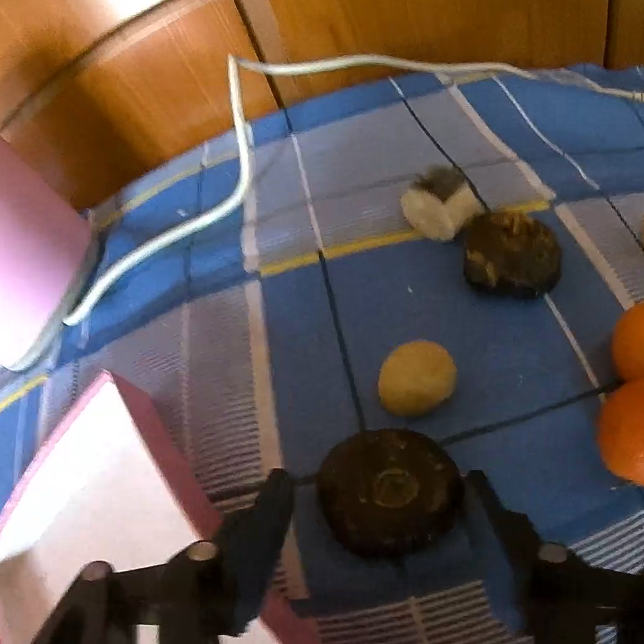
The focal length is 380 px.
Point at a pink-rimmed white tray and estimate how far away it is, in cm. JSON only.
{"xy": [87, 502], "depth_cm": 14.6}
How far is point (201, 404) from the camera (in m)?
0.160
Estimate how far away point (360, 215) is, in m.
0.197
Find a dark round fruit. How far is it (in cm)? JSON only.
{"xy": [390, 496], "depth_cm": 11.0}
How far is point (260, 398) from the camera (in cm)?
15.6
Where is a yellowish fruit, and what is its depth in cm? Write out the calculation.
Position in the image: (417, 376)
Opposite edges: (378, 378), (456, 378)
Apparent span = 456 - 378 = 78 px
Actual span: about 2.8 cm
Depth = focal length * actual span / apparent span = 380 * 2.8 / 78 = 13.6 cm
